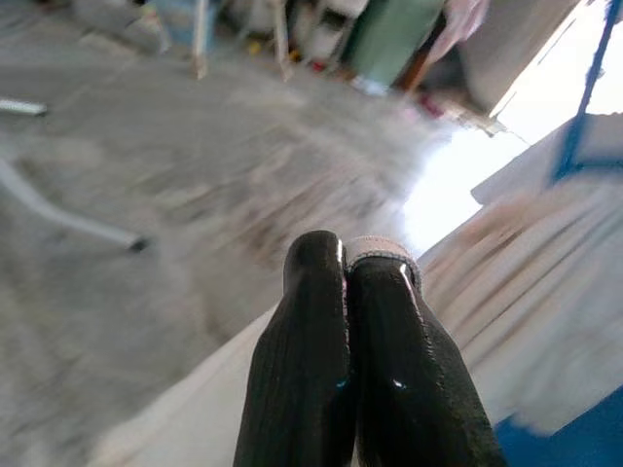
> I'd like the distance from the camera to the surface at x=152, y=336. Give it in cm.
83.0 centimetres
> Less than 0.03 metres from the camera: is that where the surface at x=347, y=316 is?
No
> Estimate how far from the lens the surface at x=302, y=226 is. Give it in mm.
1255 millimetres
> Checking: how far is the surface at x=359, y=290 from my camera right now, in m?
0.073 metres
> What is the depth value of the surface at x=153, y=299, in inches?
34.4 inches
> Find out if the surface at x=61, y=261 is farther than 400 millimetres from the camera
Yes
